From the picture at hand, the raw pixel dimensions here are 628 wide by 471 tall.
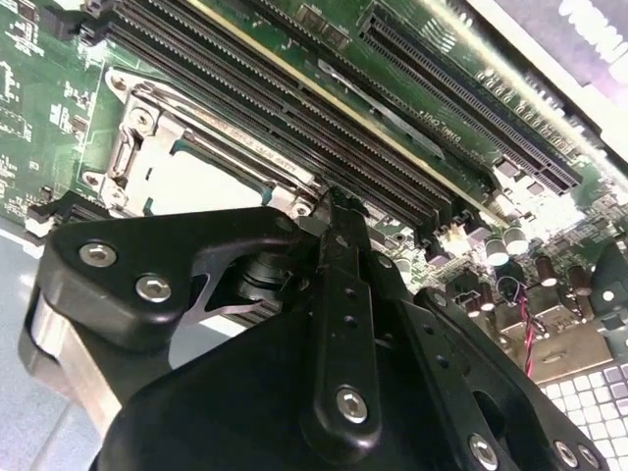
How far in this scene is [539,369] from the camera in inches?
6.89

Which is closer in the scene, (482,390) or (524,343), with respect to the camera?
(482,390)

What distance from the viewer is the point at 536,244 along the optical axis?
162 millimetres

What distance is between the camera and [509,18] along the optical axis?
0.154ft

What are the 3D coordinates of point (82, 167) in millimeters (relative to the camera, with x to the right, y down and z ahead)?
(-101, -29, 170)

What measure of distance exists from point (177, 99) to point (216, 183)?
3.4 cm

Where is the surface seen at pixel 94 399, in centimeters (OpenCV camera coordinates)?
(-3.7, 2.8, 6.5)

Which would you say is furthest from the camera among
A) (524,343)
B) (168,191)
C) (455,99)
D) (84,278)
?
(524,343)

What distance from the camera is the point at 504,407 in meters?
0.09

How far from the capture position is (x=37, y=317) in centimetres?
7.2

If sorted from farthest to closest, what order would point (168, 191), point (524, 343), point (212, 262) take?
point (524, 343) → point (168, 191) → point (212, 262)

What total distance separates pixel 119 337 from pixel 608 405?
174 millimetres

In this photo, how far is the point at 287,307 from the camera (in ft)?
0.35

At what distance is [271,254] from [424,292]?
4.8 cm

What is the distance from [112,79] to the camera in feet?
0.45

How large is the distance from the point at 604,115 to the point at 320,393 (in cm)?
5.8

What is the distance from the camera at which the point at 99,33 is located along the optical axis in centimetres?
11.6

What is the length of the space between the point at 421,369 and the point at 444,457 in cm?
1.7

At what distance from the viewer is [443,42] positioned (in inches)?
4.46

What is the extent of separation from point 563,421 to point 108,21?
161 millimetres

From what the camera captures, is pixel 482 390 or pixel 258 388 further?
pixel 482 390

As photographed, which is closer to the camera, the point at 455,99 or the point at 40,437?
the point at 455,99

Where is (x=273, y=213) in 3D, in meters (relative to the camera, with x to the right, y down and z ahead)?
(-0.012, -0.006, 0.116)
